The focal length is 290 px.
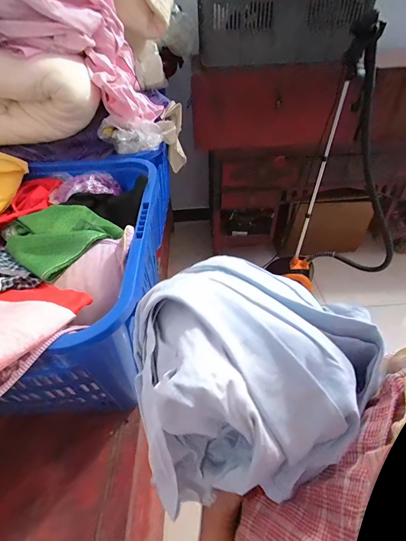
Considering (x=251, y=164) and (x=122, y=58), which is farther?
(x=251, y=164)

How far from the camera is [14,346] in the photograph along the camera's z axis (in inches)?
14.24

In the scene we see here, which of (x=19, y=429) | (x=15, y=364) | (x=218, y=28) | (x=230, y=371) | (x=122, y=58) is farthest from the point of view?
(x=218, y=28)

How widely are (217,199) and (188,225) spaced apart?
62.1 cm

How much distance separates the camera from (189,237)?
237.2cm

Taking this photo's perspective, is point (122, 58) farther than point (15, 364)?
Yes

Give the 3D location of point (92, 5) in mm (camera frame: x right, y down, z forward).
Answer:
(-270, -651, 715)

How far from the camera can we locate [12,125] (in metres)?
0.77

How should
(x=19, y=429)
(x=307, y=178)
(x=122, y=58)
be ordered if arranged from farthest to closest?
1. (x=307, y=178)
2. (x=122, y=58)
3. (x=19, y=429)

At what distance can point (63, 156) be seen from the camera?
796mm

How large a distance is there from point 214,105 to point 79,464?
155.5 cm

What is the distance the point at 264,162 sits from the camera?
149.0 cm

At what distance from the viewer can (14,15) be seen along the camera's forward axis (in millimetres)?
647

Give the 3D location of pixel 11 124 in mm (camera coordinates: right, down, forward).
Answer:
(-503, -382, 764)

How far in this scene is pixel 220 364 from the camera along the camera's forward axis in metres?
0.23

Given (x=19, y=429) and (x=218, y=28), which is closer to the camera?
(x=19, y=429)

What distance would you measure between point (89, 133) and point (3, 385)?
0.66m

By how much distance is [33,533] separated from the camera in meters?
0.57

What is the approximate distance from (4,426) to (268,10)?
5.350 feet

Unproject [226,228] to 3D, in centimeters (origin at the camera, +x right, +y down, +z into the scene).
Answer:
(14.7, -26.3, 181.3)

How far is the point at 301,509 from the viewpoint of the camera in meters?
0.28

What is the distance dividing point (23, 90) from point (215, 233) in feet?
4.13

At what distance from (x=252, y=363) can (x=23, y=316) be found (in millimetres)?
326
